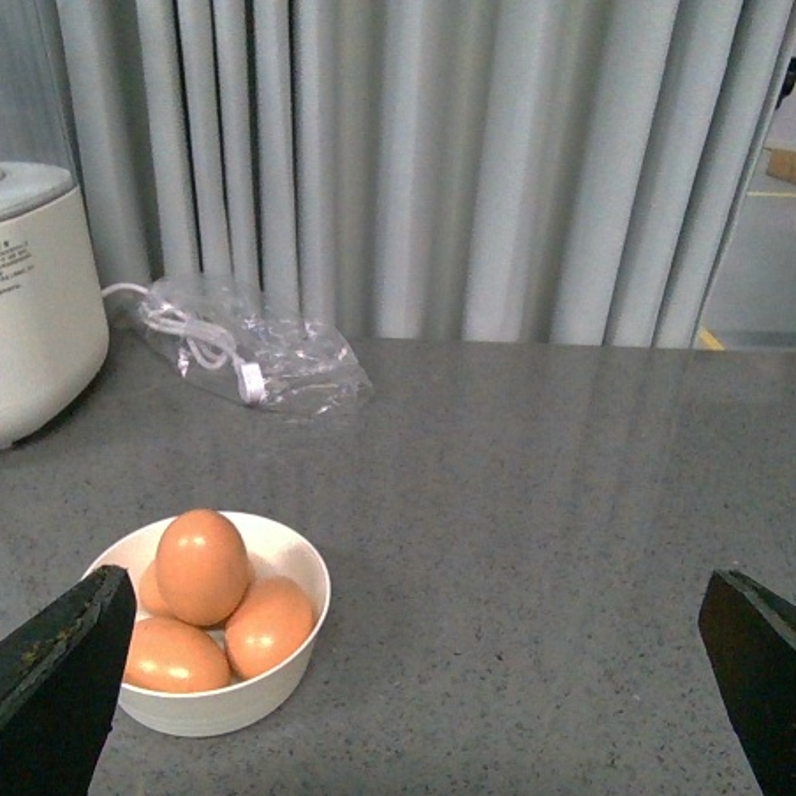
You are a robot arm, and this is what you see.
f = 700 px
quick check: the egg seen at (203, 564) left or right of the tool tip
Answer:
left
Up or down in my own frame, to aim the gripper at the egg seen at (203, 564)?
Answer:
down
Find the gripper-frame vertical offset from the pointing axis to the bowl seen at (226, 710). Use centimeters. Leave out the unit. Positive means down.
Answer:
17.9
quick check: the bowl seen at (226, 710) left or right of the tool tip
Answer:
left
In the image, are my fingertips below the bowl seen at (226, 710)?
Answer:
no
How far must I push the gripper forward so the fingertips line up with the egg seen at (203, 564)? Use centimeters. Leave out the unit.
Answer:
15.9
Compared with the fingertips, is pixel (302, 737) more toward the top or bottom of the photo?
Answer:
bottom
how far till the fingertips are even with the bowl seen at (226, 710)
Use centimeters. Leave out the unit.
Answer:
11.9
